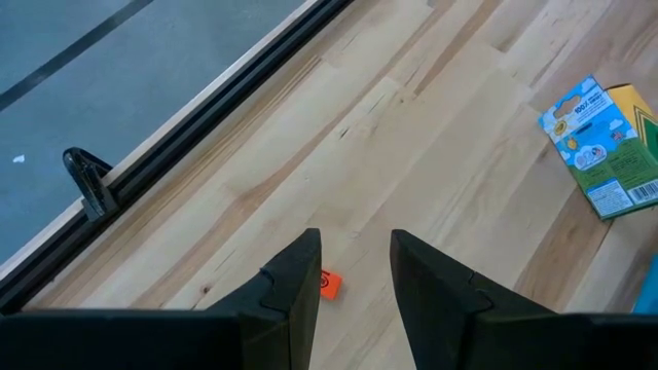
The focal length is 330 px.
Operator: Dragging the small box at (599,126) to the left in the image: away from the centre or toward the centre?
Robot: toward the centre
Operator: If this picture were projected onto a screen, which side would the small box at (599,126) be on for the audience in front: right or left?
Robot: right
